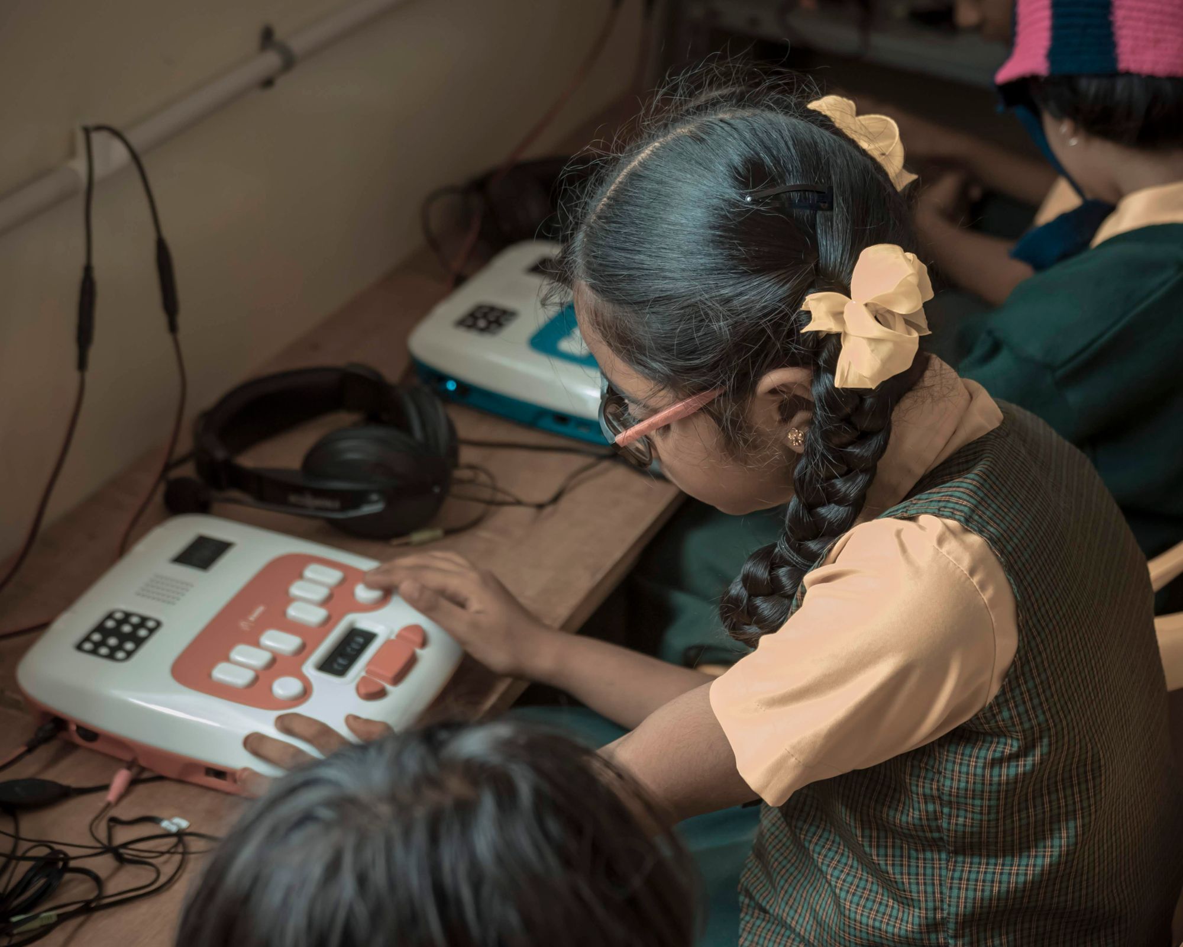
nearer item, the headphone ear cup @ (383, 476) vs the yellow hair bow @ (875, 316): yellow hair bow
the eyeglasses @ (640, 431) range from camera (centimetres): 106.9
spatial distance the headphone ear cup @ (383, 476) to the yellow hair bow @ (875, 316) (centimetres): 44.5
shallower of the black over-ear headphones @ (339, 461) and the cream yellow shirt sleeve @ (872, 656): cream yellow shirt sleeve
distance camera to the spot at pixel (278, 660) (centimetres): 115.6
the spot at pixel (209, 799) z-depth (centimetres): 112.9
